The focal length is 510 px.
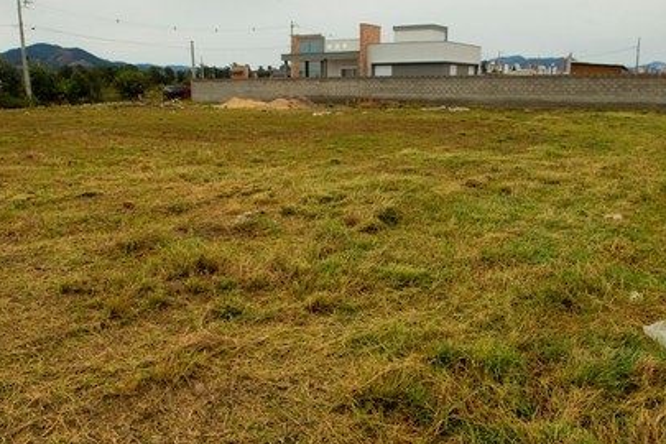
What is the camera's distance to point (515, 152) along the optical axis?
10.8m

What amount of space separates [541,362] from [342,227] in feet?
8.72

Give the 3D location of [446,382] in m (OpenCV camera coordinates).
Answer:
(0.55, 0.79, 2.49)

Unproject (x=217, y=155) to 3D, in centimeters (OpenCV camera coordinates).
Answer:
(-237, -135, 1060)

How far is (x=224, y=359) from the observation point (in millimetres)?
2792

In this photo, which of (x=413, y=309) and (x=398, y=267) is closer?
(x=413, y=309)

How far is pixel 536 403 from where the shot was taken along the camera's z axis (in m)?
2.38

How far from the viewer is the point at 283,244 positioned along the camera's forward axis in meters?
4.69

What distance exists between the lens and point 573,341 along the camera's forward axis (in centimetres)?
292

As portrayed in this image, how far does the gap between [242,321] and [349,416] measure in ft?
3.87

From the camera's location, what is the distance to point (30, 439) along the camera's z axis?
2.15 m

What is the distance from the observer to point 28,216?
5.77m

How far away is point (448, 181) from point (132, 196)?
14.4 ft

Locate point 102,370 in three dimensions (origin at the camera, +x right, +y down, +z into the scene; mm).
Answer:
(-1218, 790, 2658)

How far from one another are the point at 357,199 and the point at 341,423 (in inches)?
167

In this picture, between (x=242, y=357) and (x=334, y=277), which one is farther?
(x=334, y=277)

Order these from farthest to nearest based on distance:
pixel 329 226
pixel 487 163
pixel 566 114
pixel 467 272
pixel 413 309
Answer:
pixel 566 114
pixel 487 163
pixel 329 226
pixel 467 272
pixel 413 309

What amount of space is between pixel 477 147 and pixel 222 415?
10453 mm

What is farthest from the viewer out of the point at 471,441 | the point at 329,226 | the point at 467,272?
the point at 329,226

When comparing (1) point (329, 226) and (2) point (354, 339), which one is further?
(1) point (329, 226)

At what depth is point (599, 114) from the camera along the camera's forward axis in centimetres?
2189

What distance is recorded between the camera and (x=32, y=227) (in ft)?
17.5

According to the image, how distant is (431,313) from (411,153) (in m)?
7.46
